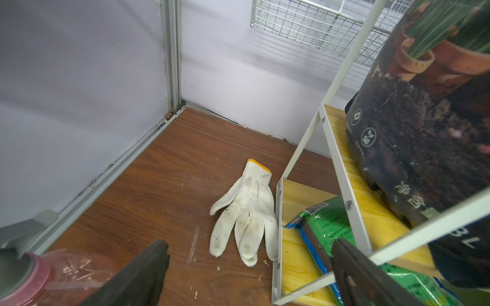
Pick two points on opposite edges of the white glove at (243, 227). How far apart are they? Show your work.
True span ≈ 16.8 cm
Edge pixels: (243, 261), (244, 170)
Apparent span = √((244 − 243)² + (261 − 170)²) = 91 px
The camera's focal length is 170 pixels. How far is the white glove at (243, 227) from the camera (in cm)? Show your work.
Depth = focal length × true span / apparent span = 170 × 16.8 / 91 = 31.4 cm
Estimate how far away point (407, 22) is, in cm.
14.5
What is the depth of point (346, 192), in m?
0.152
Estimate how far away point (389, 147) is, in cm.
13.3
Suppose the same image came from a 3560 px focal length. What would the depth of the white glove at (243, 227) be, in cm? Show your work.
Depth = focal length × true span / apparent span = 3560 × 16.8 / 91 = 657.2 cm
